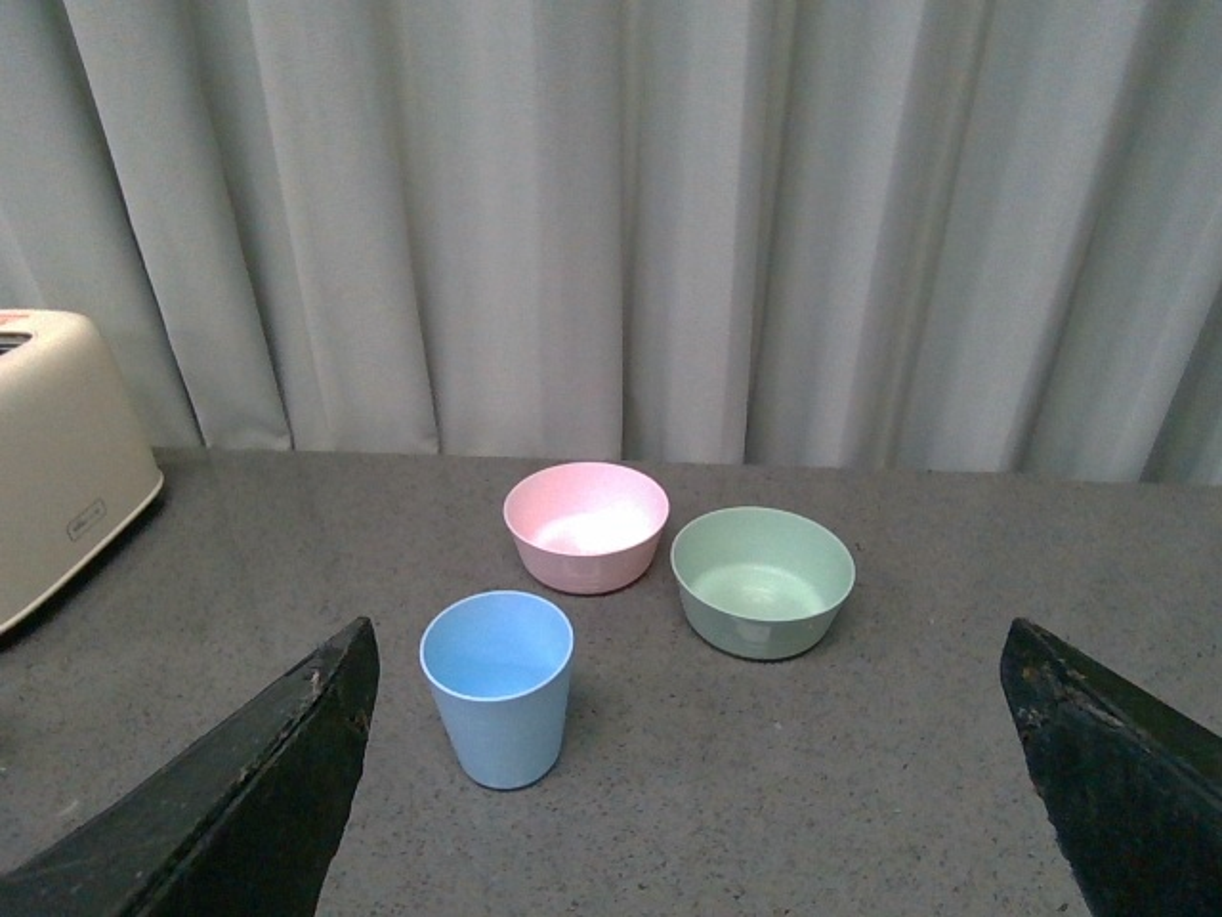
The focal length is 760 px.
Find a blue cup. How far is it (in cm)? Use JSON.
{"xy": [499, 648], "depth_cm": 42.7}
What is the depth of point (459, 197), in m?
0.600
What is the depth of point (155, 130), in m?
0.547
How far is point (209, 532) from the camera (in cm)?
60.8
